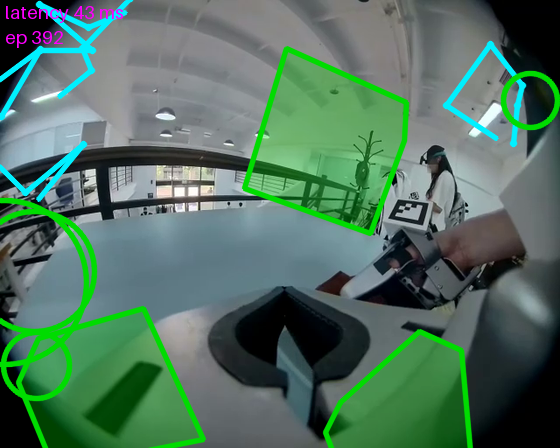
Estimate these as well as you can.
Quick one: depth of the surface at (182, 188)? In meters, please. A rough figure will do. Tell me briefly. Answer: 5.5 m from the camera.
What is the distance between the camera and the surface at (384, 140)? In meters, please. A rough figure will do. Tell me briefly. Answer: Estimated at 2.8 m.
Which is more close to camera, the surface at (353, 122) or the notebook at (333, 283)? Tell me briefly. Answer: Closer: the notebook at (333, 283)
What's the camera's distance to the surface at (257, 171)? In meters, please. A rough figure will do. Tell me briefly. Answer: Around 0.8 m.
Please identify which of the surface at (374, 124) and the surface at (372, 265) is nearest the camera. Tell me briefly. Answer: It's the surface at (372, 265).
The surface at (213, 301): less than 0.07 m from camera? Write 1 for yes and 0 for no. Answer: 0
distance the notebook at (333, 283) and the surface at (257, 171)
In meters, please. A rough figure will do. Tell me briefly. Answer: It comes to 0.8 m.
